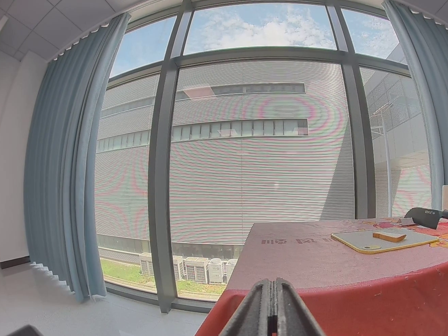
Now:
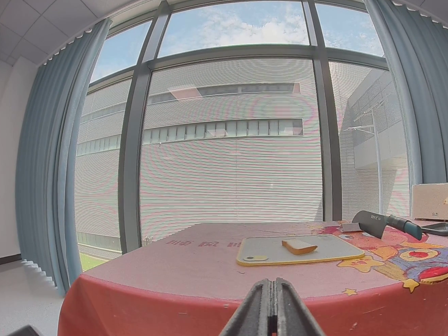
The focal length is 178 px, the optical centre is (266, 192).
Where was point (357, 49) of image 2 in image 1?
[381, 55]
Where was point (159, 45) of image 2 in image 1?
[184, 42]
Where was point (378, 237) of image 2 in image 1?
[434, 228]
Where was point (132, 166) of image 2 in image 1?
[162, 164]
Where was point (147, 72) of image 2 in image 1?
[175, 68]
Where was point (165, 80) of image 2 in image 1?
[190, 78]
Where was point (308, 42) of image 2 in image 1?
[336, 47]
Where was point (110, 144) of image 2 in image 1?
[129, 141]
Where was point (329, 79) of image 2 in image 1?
[360, 85]
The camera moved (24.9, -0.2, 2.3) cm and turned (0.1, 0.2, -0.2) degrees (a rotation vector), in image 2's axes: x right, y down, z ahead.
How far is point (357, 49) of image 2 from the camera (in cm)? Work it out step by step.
Match in image 1: (381, 55)
Lens distortion: too large to triangulate
Depth ≈ 114.0 cm
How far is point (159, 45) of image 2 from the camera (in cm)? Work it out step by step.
Match in image 1: (184, 42)
Lens distortion: too large to triangulate
Depth ≈ 120.7 cm
